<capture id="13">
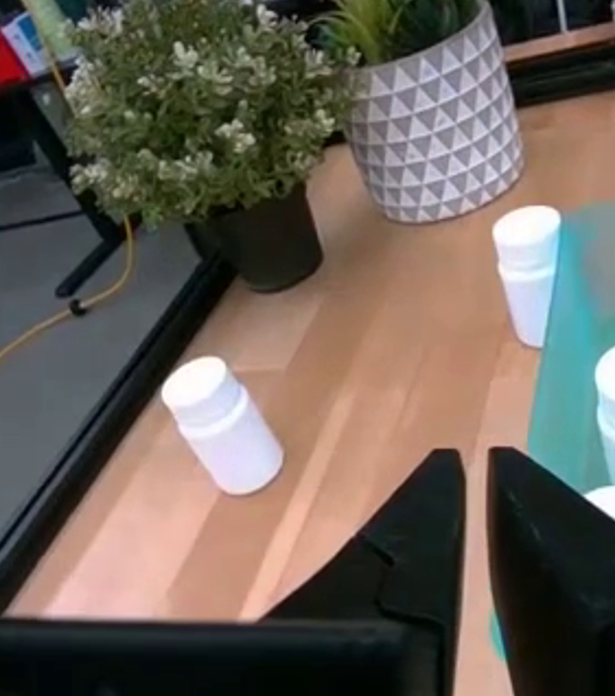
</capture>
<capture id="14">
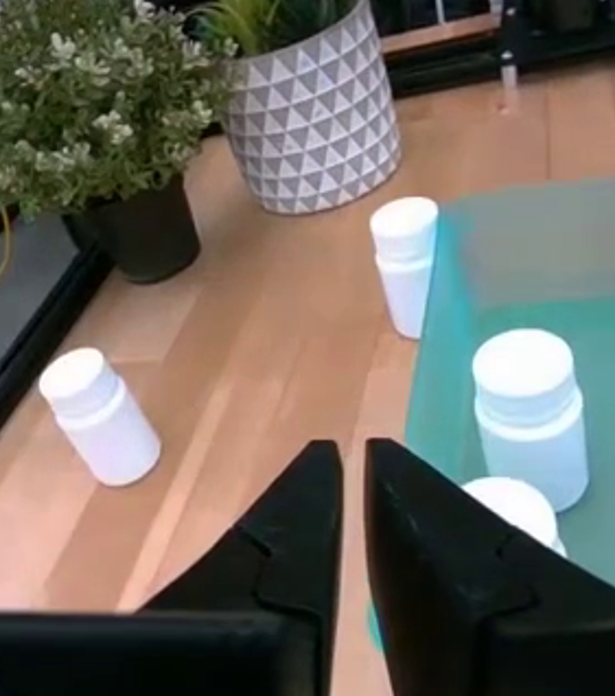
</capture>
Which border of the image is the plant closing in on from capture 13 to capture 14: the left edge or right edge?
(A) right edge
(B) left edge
(B)
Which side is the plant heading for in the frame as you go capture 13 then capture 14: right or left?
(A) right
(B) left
(B)
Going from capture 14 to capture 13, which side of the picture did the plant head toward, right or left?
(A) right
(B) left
(A)
